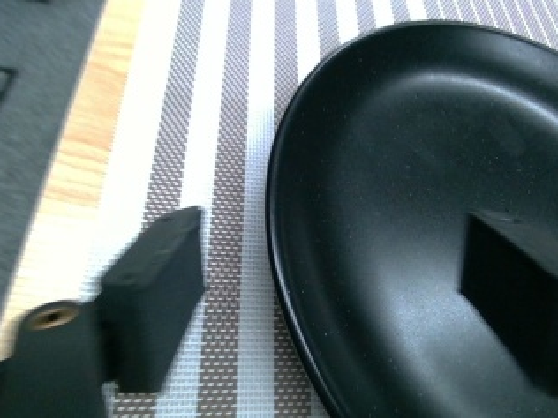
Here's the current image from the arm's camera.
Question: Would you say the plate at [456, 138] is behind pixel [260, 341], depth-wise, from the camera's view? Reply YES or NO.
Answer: YES

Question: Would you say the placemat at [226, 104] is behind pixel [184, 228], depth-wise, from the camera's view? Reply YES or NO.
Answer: YES

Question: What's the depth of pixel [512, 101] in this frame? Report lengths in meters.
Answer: Roughly 0.186 m.

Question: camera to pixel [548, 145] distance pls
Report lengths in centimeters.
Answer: 18.1 cm or so.

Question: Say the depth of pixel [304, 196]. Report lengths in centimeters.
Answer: Looks like 13.6 cm.

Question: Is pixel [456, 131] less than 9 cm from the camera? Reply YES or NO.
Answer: NO

